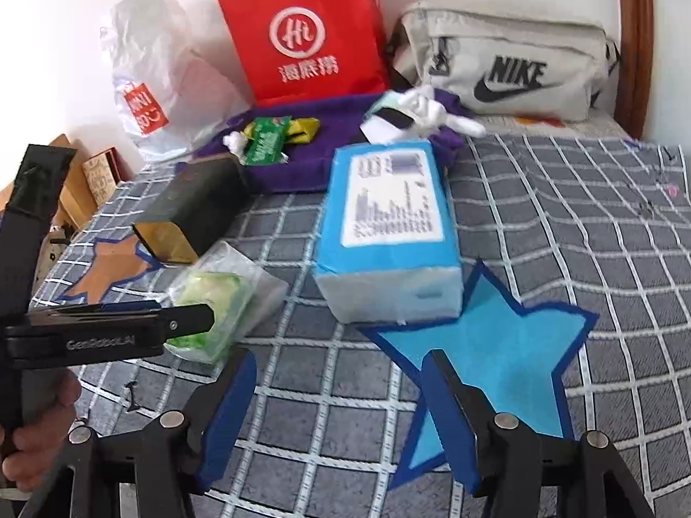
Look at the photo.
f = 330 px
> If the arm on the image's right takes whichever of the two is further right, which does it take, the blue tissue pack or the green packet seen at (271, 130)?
The blue tissue pack.
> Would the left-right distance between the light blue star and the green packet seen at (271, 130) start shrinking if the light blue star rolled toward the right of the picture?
No.
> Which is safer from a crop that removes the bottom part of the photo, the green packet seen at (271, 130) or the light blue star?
The green packet.
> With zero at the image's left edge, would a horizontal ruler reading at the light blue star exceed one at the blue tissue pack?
Yes.
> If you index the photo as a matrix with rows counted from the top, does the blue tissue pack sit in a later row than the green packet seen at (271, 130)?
Yes.
